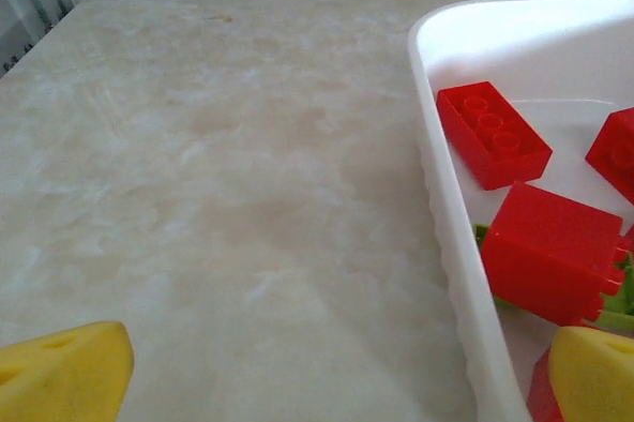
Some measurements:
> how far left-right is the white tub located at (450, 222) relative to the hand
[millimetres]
right: 34 mm
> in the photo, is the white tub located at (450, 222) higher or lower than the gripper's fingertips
higher
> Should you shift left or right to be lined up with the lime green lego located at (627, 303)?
right
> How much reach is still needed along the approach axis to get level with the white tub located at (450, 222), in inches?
1.7 in
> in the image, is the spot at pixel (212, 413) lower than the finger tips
yes
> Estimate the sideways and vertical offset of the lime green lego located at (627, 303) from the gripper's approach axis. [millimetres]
right: 113 mm, down: 38 mm
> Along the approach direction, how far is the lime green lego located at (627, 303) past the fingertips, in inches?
2.3 in
